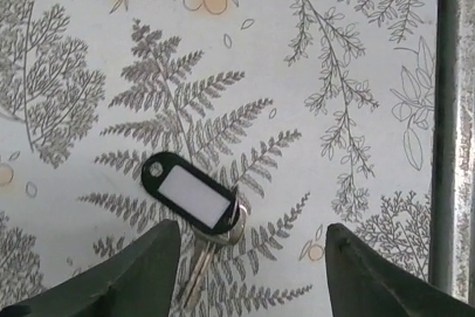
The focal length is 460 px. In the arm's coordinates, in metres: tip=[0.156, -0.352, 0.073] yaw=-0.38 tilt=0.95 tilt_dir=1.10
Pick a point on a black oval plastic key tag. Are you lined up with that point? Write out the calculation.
Black oval plastic key tag: pixel (183, 187)
Where the gripper would land, going straight down: (232, 225)
Offset right in the picture ≈ -0.022 m
Offset up in the picture ≈ 0.017 m
Picture right, in the arm's axes = (cos(yaw), sin(yaw)) = (cos(-0.38), sin(-0.38)) = (0.929, -0.371)
Picture up, in the arm's axes = (-sin(yaw), cos(yaw)) = (0.371, 0.929)
Move = offset right * picture right + offset up * picture up = -0.022 * (0.929, -0.371) + 0.017 * (0.371, 0.929) = (-0.014, 0.024) m
New position = tip + move = (0.156, -0.352) + (-0.014, 0.024) = (0.142, -0.328) m
Distance to move = sqrt((-0.014)^2 + 0.024^2) = 0.028 m
Lined up (within 0.02 m)? 0.028 >= 0.02, so no
